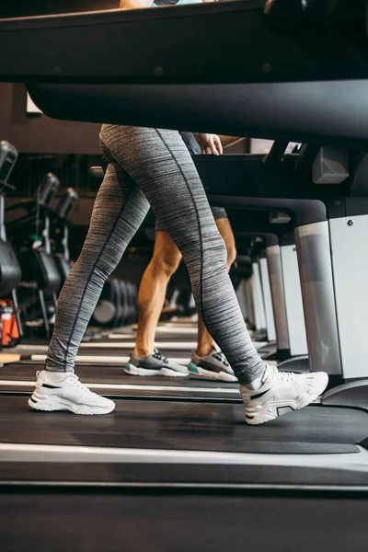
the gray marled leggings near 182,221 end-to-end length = 0.85m
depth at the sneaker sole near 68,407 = 3.22m
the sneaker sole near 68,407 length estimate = 0.28m
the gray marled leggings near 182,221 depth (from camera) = 2.92m
